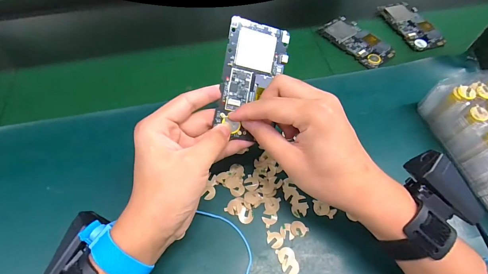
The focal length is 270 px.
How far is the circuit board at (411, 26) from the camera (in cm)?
48.1
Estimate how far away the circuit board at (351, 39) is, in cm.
46.0
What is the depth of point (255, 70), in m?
0.285
